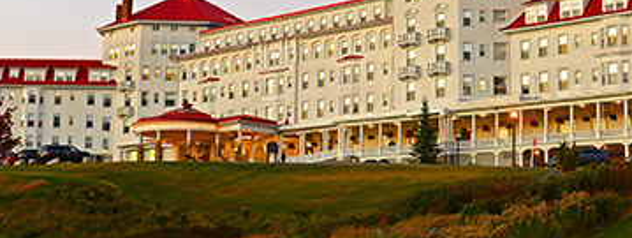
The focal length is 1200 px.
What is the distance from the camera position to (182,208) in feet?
160

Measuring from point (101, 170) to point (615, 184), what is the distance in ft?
120

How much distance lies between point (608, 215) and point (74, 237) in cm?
2121

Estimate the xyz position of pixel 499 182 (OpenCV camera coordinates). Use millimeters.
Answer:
(5615, 1944, 36628)

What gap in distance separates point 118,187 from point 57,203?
4548 millimetres

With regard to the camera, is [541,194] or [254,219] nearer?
[541,194]

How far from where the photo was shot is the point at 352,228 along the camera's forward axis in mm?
33342

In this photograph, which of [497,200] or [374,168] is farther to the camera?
[374,168]

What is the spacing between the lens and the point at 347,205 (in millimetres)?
42914

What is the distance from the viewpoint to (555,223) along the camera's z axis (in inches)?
1049

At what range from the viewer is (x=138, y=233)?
42.0 metres

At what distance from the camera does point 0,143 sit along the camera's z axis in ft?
134

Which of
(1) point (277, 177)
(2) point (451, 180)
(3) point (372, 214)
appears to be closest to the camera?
(3) point (372, 214)

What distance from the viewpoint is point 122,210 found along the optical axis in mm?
49622

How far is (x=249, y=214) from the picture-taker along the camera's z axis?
145 feet

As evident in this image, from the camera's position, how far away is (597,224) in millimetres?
28636

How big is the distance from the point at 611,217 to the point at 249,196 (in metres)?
23.2

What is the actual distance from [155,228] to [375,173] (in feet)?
45.7

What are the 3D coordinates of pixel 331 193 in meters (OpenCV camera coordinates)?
(0.64, 2.93, 47.69)

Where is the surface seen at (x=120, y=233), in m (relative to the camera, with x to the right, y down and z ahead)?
(-7.03, 4.12, 43.68)

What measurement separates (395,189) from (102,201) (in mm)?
13015

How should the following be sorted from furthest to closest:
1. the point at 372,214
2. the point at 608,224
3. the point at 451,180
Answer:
the point at 451,180
the point at 372,214
the point at 608,224

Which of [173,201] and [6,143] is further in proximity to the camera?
[173,201]
